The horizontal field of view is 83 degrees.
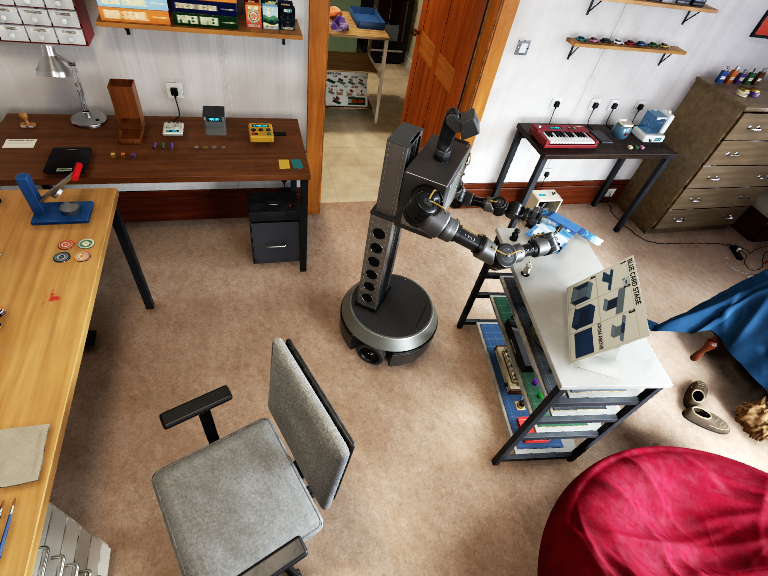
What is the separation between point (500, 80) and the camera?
2.845 m

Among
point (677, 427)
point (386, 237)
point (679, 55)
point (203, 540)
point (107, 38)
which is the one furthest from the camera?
point (679, 55)

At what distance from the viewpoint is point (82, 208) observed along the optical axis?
1797mm

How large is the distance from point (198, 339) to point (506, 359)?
1723mm

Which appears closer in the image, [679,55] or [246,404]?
[246,404]

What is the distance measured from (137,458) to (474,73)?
2885mm

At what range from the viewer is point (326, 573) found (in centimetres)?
176.1

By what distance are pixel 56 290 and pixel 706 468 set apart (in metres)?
2.800

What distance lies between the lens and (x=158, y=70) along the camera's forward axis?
2313 millimetres

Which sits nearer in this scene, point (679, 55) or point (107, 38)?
point (107, 38)

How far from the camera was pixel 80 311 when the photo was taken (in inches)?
58.61

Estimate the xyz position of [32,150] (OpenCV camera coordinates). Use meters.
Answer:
(-1.694, -0.663, 2.091)

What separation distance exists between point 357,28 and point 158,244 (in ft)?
8.317

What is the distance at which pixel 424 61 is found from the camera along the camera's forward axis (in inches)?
136.95

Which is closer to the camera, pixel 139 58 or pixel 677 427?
pixel 139 58

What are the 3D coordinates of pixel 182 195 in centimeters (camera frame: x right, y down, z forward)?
(-133.9, -61.5, 288.2)

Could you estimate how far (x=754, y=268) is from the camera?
3.639 m

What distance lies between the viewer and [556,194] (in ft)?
11.259

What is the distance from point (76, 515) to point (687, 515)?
260.3cm

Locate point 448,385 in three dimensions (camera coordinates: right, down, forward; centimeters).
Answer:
(36.3, 54.8, 243.9)

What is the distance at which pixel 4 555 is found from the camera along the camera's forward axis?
3.343 ft

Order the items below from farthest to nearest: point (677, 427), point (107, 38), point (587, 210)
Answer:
1. point (587, 210)
2. point (677, 427)
3. point (107, 38)

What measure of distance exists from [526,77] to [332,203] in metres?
1.618
